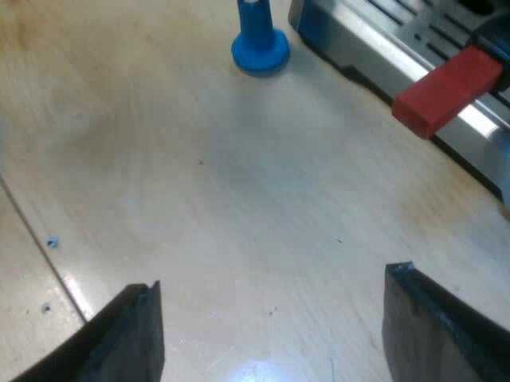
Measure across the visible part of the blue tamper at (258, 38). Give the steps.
True size ≈ 4.5 cm
Endpoints: (235, 38), (286, 38)
Apparent size = 286 − 235 = 51 px
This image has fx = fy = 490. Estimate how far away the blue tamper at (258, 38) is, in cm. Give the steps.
Depth = focal length × true size ÷ apparent size = 490 × 4.5 ÷ 51 = 43.2 cm
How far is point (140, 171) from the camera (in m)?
0.400
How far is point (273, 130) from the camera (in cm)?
40.7
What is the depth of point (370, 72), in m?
0.383
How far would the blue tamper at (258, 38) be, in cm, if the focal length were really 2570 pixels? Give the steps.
Depth = focal length × true size ÷ apparent size = 2570 × 4.5 ÷ 51 = 226.8 cm
